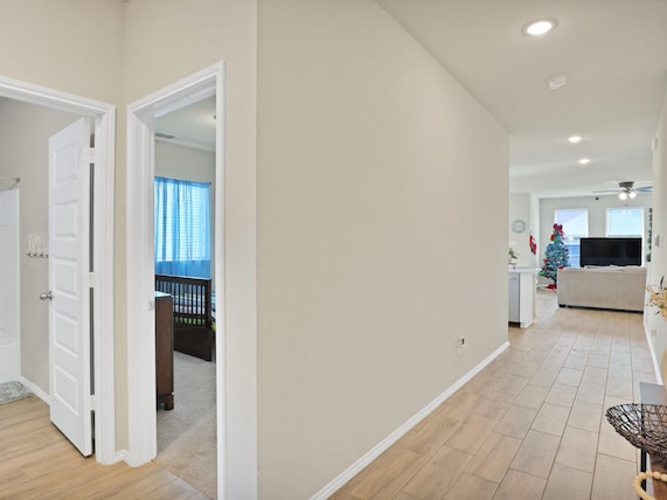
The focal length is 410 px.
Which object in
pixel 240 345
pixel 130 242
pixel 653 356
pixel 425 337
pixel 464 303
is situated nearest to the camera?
pixel 240 345

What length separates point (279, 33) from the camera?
5.77 ft

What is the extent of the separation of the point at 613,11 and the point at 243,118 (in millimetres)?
2306

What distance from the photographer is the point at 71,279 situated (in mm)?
2432

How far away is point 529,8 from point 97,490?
355cm

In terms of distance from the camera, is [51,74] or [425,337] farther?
[425,337]

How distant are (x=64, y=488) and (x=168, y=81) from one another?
2.18 meters

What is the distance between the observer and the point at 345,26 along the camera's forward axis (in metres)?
2.14

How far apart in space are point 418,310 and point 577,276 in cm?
661

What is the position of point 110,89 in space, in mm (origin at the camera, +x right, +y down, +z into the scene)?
(-1265, -910, 2276)

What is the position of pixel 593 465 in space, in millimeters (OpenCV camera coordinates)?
(1473, 1221, 2376)

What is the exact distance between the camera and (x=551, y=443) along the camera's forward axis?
2.64 meters

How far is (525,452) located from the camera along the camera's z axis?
251 cm

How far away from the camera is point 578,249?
12.0 m

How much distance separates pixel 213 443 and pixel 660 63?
13.7 ft

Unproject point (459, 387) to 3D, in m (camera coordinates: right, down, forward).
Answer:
(1.08, 1.18, 3.57)

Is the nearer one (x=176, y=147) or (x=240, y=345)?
(x=240, y=345)

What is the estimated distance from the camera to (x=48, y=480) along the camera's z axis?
215 cm

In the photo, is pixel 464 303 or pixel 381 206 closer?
pixel 381 206

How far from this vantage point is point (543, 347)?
503 centimetres

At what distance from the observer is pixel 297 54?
1.85m

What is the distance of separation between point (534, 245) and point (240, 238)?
1132 cm

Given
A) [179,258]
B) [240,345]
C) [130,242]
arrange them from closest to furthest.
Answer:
[240,345] → [130,242] → [179,258]
